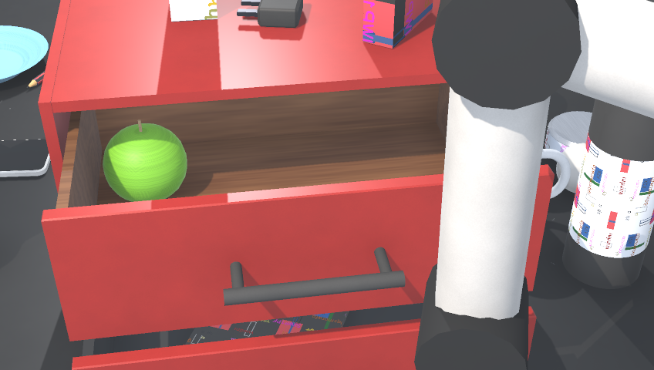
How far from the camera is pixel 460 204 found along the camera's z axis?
1.481 ft

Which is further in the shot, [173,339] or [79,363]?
[173,339]

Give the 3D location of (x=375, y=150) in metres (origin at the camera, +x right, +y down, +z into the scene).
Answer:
(0.045, -0.032, 0.806)

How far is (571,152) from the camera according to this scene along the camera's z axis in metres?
0.95

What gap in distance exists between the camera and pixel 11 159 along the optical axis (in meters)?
1.01

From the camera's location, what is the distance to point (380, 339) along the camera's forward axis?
2.089ft

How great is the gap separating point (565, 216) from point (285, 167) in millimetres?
339

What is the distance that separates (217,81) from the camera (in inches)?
26.41

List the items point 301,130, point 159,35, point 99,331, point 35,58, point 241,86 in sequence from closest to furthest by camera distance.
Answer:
point 99,331, point 241,86, point 159,35, point 301,130, point 35,58

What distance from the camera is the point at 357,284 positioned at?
574mm

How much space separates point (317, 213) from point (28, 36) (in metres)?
0.83

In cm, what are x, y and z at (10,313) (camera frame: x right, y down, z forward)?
(-29.8, 12.1, 81.8)

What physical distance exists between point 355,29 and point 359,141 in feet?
0.39

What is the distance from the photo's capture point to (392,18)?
700 millimetres

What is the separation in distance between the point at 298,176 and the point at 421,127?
142 mm

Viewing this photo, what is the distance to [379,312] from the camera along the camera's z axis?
803mm

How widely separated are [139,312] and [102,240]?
0.224 feet

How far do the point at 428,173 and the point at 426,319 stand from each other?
0.28 metres

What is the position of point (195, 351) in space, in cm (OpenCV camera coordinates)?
(-9.4, 11.9, 61.9)

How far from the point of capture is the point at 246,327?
774 mm

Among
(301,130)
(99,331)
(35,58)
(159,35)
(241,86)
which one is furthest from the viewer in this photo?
(35,58)

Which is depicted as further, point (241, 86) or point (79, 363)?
point (241, 86)
